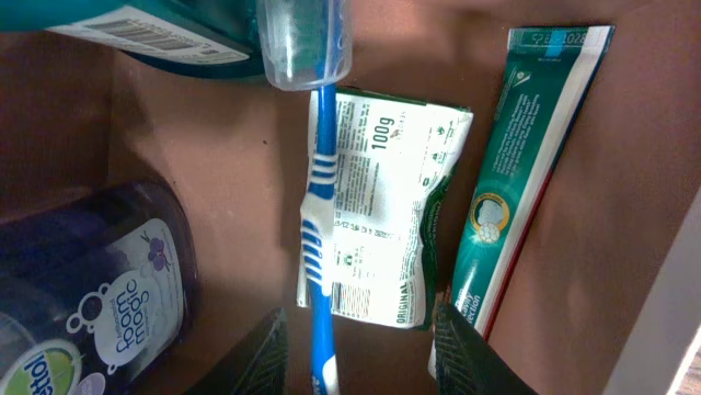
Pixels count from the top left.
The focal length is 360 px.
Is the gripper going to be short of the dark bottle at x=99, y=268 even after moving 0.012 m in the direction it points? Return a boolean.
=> true
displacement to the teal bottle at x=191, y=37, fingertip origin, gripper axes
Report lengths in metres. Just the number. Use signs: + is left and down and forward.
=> 0.037, -0.070, 0.019
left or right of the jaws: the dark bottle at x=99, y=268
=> left
